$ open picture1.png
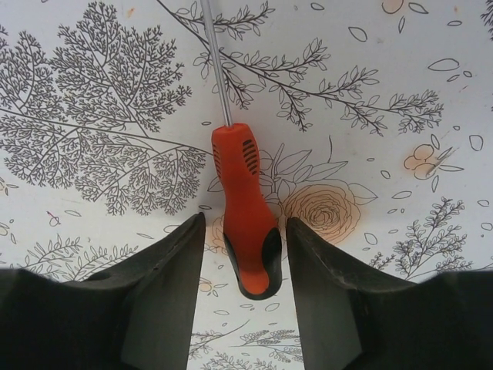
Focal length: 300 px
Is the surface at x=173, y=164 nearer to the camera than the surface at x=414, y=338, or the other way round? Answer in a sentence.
It looks like the surface at x=414, y=338 is nearer.
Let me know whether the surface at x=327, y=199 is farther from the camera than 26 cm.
nope
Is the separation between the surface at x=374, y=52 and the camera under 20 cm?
yep
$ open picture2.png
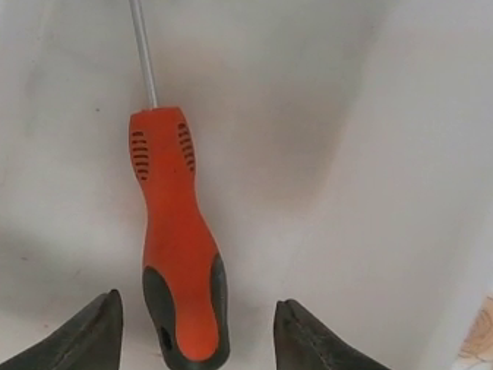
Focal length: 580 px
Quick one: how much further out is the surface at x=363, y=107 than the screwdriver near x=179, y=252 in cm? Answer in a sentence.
That's about 3.3 cm.
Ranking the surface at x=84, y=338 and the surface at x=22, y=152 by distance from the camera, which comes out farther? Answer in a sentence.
My answer is the surface at x=22, y=152.
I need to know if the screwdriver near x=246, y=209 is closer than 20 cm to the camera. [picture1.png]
yep
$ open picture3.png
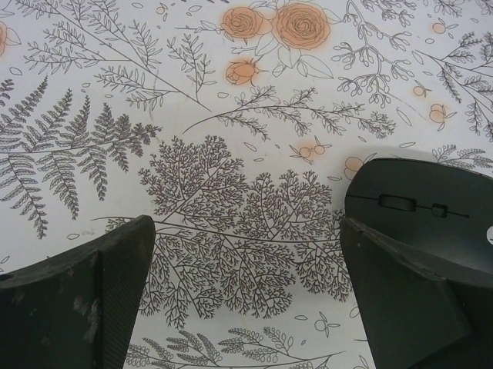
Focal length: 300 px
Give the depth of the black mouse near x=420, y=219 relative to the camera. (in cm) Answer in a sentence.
The camera is 14.8 cm from the black mouse near x=420, y=219.
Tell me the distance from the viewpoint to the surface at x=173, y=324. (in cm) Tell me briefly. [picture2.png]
Depth: 16.1 cm.
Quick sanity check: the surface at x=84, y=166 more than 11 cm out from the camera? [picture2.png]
yep
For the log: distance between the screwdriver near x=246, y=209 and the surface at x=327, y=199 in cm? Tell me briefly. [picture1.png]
Just about 4.3 cm.
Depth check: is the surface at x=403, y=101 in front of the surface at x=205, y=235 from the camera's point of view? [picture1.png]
yep
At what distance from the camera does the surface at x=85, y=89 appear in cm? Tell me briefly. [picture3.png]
Looks like 19.0 cm.
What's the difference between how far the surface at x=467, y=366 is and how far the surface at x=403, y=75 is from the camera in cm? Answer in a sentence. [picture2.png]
The surface at x=467, y=366 sits 4.0 cm further back.
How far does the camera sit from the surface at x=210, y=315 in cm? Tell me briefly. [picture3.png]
Around 15.9 cm.
